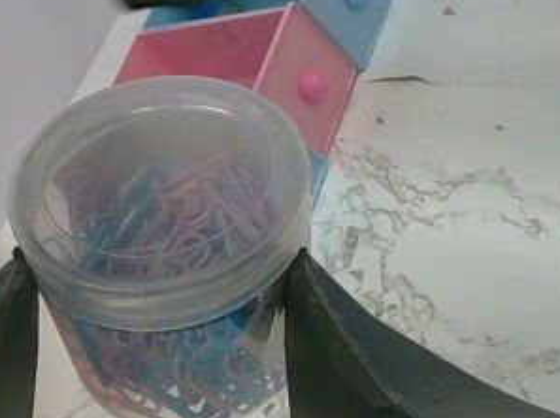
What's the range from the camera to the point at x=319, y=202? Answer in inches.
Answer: 18.9 inches.
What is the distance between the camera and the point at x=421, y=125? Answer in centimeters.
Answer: 45.9 centimeters.
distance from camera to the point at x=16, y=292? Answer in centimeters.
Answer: 11.8 centimeters.
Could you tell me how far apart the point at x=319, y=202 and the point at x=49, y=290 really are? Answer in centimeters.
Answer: 35.4 centimeters.
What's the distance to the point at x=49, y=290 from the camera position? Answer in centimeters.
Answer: 13.1 centimeters.
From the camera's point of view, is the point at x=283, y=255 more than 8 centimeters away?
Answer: Yes.
